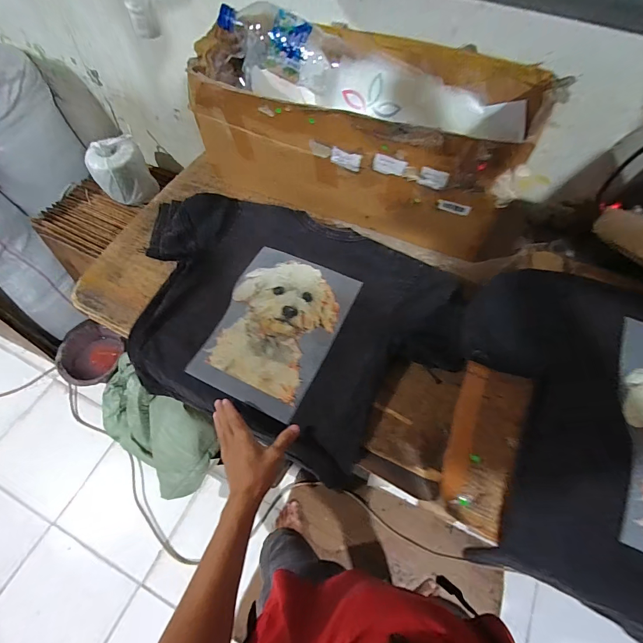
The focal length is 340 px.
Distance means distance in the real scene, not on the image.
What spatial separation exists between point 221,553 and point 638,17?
0.867 m

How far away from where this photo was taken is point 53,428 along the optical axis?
139.9cm

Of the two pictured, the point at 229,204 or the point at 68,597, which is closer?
the point at 229,204

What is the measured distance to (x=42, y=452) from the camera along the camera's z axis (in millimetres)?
1363

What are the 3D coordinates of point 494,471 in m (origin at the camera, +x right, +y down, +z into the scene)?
(0.206, 0.178, 0.407)

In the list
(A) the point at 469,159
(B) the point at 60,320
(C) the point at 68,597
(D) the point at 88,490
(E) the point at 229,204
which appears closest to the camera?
(A) the point at 469,159

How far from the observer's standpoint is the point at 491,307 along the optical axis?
52.7cm

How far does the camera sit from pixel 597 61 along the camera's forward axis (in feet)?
1.657

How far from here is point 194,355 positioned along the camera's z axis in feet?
2.002

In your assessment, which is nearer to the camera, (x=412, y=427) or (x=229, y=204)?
(x=412, y=427)

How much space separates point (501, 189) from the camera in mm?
521

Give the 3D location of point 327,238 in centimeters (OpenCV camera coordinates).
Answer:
(1.2, -16.7, 68.0)

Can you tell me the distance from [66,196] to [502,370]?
57.96 inches

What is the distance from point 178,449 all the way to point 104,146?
0.972 metres

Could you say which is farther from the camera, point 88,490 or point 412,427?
point 88,490

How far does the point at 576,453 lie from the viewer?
0.402m

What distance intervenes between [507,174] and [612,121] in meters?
0.248

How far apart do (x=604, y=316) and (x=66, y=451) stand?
1.760 m

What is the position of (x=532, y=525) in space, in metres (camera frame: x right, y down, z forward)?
(0.228, 0.220, 0.370)

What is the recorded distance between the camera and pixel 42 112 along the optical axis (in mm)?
1140

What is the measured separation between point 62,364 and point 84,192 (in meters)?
0.694

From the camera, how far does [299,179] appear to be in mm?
681

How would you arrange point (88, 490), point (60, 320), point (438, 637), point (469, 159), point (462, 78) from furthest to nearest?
point (60, 320)
point (88, 490)
point (462, 78)
point (469, 159)
point (438, 637)
